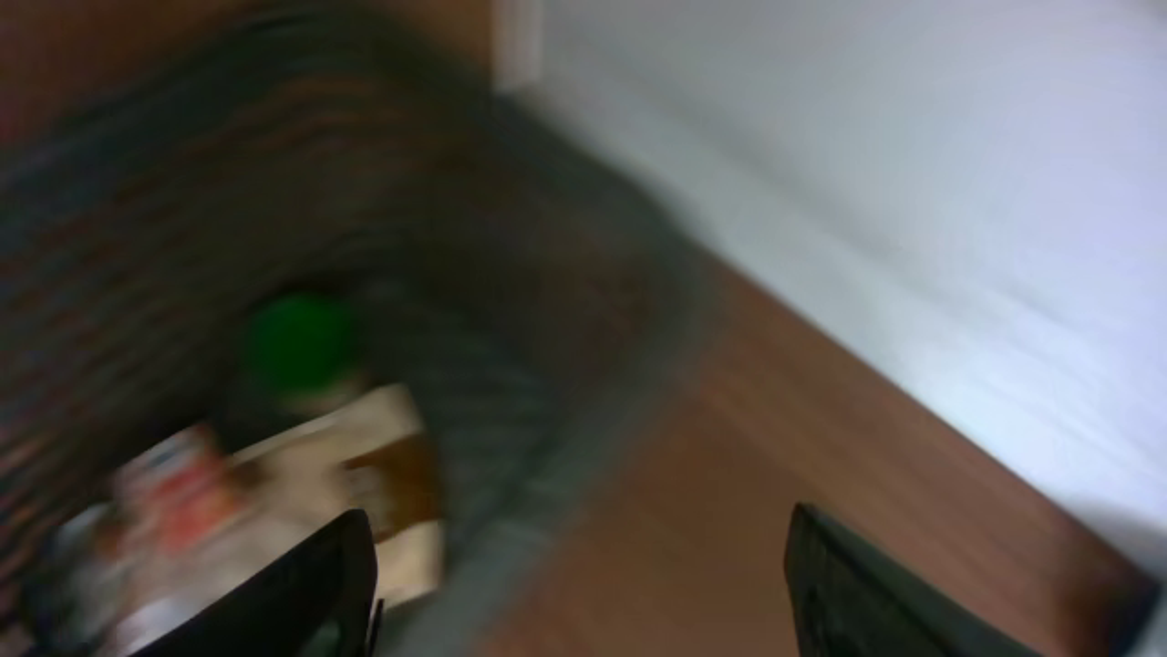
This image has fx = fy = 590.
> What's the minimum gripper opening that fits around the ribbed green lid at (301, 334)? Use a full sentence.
A gripper closing on the ribbed green lid at (301, 334) needs an opening of about 7.1 cm.
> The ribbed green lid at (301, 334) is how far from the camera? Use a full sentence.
Relative to the camera, the ribbed green lid at (301, 334) sits at a depth of 41.1 cm.
